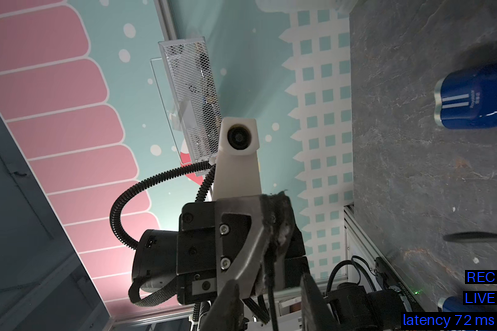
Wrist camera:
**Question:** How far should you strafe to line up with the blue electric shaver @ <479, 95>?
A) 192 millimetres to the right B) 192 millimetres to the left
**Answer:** A

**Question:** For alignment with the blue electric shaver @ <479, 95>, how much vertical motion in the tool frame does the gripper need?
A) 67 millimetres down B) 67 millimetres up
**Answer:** B

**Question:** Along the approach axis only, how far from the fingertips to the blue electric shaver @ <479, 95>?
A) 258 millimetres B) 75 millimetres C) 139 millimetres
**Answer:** C

